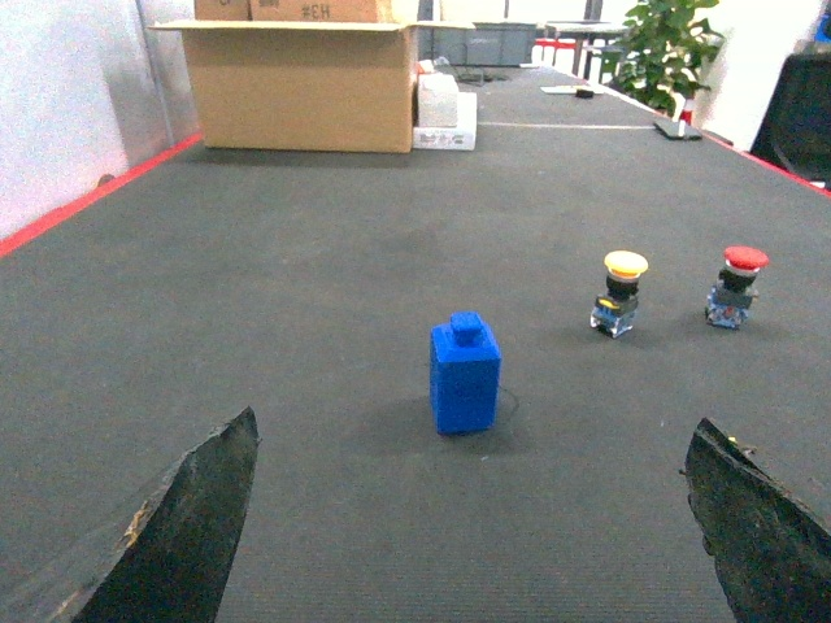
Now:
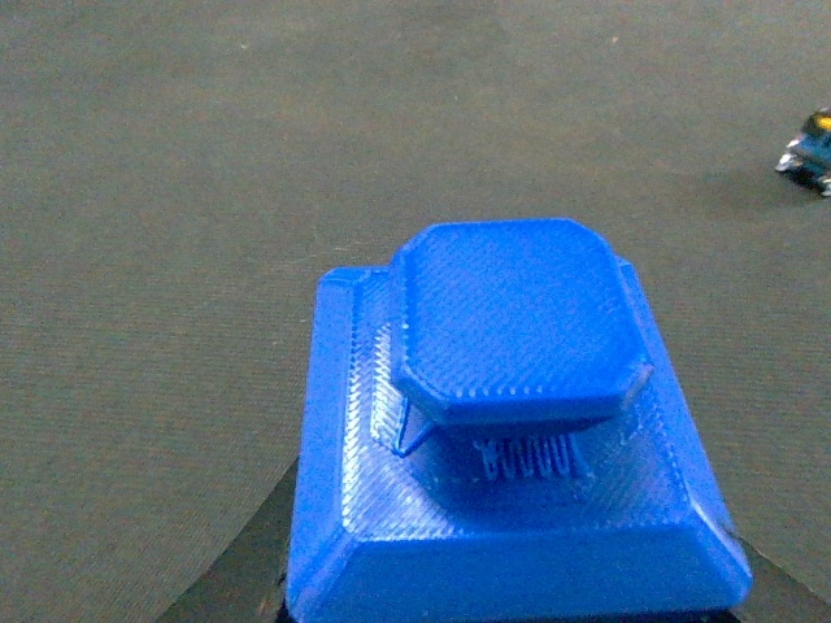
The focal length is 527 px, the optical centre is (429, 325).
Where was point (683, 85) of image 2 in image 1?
[546, 284]
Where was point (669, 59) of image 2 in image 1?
[539, 270]
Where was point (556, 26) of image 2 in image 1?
[474, 251]
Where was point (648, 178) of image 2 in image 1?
[524, 331]
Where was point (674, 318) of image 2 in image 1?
[536, 394]
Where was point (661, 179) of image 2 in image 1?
[531, 332]
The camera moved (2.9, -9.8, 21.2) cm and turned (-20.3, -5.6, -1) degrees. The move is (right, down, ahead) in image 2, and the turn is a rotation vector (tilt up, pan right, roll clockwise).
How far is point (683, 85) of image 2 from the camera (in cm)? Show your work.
Match in image 1: (546, 284)
Lens distortion: small
Without the rotation = (546, 284) rotated by (20.3, 5.6, 1) degrees = (619, 81)
Disparity in x = 619 - 683 = -64 px
Pixels from centre = 619 - 429 = 190 px
Depth = (focal length * move right - pixels from centre * move ahead) / disparity = (527 * 2.9 - 190 * 21.2) / (-64) = (1528.3 - 4028) / (-64) = -2499.7 / (-64) = 39.1 cm
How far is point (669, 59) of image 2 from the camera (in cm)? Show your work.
Match in image 1: (539, 270)
Lens distortion: small
Without the rotation = (539, 270) rotated by (20.3, 5.6, 1) degrees = (613, 63)
Disparity in x = 613 - 669 = -56 px
Pixels from centre = 613 - 429 = 184 px
Depth = (focal length * move right - pixels from centre * move ahead) / disparity = (527 * 2.9 - 184 * 21.2) / (-56) = (1528.3 - 3900.8) / (-56) = -2372.5 / (-56) = 42.4 cm
